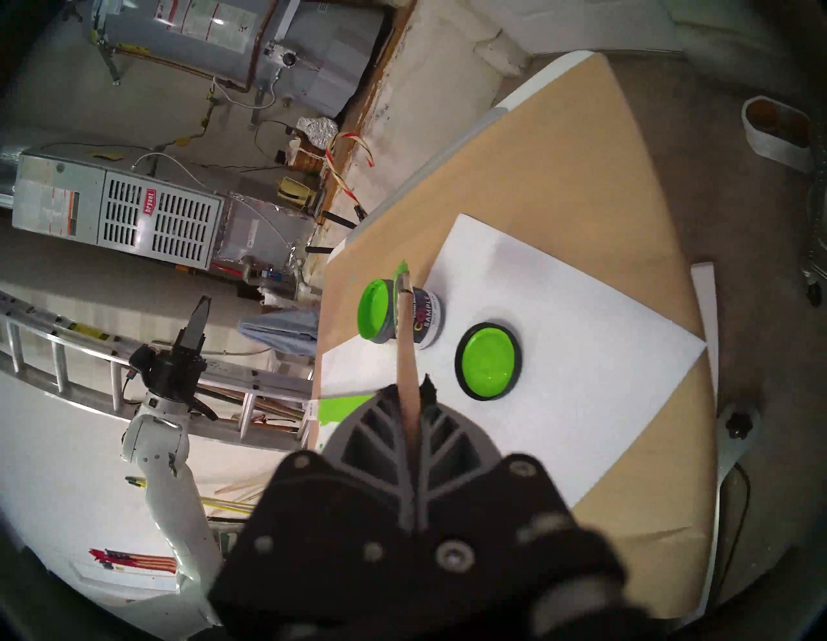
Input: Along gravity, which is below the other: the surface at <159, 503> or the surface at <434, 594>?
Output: surface at <434, 594>
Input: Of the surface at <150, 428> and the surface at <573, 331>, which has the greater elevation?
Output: surface at <150, 428>
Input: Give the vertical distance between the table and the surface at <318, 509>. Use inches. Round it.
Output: 8
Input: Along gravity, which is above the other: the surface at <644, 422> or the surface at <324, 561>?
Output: surface at <324, 561>
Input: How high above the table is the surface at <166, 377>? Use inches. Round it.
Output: 11
